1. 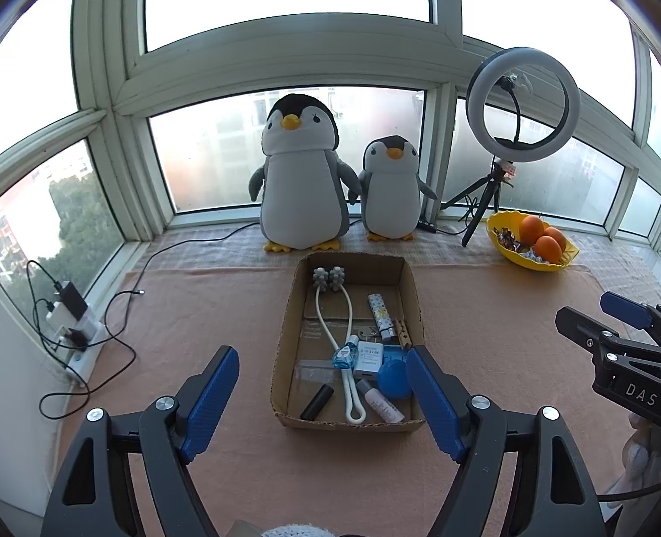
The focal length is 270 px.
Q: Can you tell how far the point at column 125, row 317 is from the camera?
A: The point at column 125, row 317 has a depth from the camera of 396 millimetres.
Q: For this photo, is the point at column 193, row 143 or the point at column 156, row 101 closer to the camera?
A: Looking at the point at column 193, row 143 and the point at column 156, row 101, what sits nearer the lens is the point at column 156, row 101.
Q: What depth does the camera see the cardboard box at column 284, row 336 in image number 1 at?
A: The distance from the camera to the cardboard box at column 284, row 336 in image number 1 is 319 millimetres.
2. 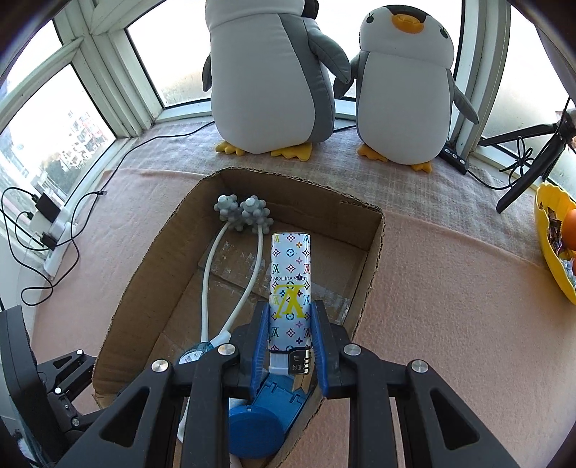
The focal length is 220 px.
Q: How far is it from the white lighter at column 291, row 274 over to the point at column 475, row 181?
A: Taking depth into account, the white lighter at column 291, row 274 and the point at column 475, row 181 are 313 millimetres apart.
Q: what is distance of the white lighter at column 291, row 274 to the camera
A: The depth at the white lighter at column 291, row 274 is 123 millimetres.
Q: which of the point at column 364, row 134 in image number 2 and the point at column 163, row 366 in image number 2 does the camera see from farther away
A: Ranking the point at column 364, row 134 in image number 2 and the point at column 163, row 366 in image number 2 by depth, the farther comes out as the point at column 364, row 134 in image number 2.
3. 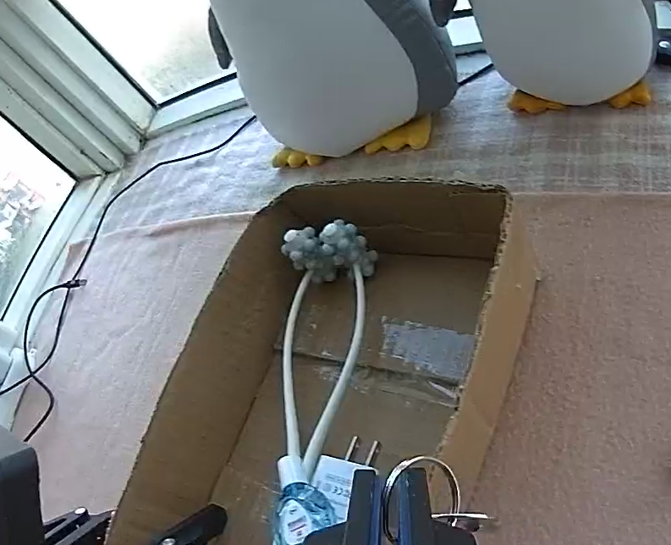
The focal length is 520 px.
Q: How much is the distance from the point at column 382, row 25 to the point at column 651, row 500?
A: The 3D distance between the point at column 382, row 25 and the point at column 651, row 500 comes to 329 millimetres.
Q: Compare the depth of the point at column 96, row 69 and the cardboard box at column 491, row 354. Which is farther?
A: Of the point at column 96, row 69 and the cardboard box at column 491, row 354, the camera is farther from the point at column 96, row 69.
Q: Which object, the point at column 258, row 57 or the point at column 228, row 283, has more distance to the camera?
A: Between the point at column 258, row 57 and the point at column 228, row 283, the more distant from the lens is the point at column 258, row 57.
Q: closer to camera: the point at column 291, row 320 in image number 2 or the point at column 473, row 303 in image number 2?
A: Comparing how far the point at column 291, row 320 in image number 2 and the point at column 473, row 303 in image number 2 are from the camera, the nearer is the point at column 291, row 320 in image number 2.
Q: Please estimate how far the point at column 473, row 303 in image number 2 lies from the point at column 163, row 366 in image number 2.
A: The Euclidean distance from the point at column 473, row 303 in image number 2 to the point at column 163, row 366 in image number 2 measures 251 millimetres.
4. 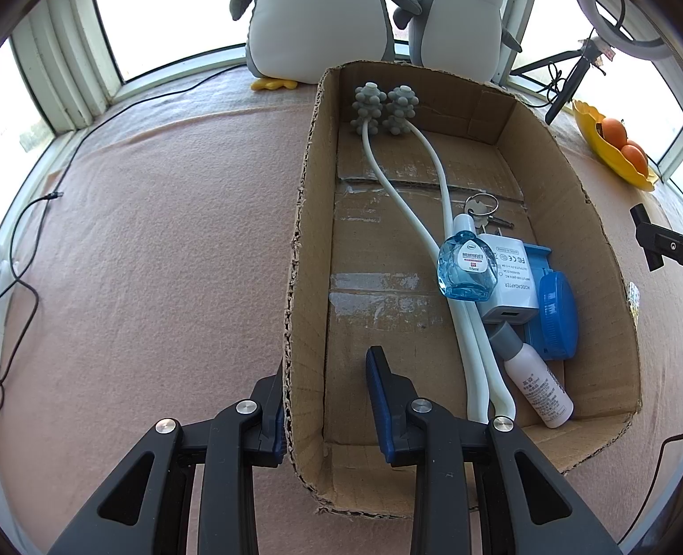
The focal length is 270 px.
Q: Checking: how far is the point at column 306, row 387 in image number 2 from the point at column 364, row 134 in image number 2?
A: A straight line from the point at column 306, row 387 in image number 2 to the point at column 364, row 134 in image number 2 would be 276 millimetres long.
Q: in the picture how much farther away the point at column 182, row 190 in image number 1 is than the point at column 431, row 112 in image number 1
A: The extra depth of the point at column 182, row 190 in image number 1 over the point at column 431, row 112 in image number 1 is 137 millimetres.
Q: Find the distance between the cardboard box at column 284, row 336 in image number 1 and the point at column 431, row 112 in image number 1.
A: Measured in 3D, the distance from the cardboard box at column 284, row 336 in image number 1 to the point at column 431, row 112 in image number 1 is 507 millimetres.
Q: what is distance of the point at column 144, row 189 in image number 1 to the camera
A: The depth of the point at column 144, row 189 in image number 1 is 515 millimetres.
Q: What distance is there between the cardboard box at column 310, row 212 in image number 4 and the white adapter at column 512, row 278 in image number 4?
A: The segment joining the cardboard box at column 310, row 212 in image number 4 and the white adapter at column 512, row 278 in image number 4 has a length of 108 millimetres.
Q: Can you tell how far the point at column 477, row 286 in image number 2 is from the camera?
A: Along the camera's viewing axis, the point at column 477, row 286 in image number 2 is 168 millimetres out.
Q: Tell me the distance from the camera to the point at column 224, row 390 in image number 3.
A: The distance from the camera to the point at column 224, row 390 in image number 3 is 312 millimetres.
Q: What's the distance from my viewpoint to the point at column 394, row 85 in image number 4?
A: The point at column 394, row 85 in image number 4 is at a depth of 181 millimetres.
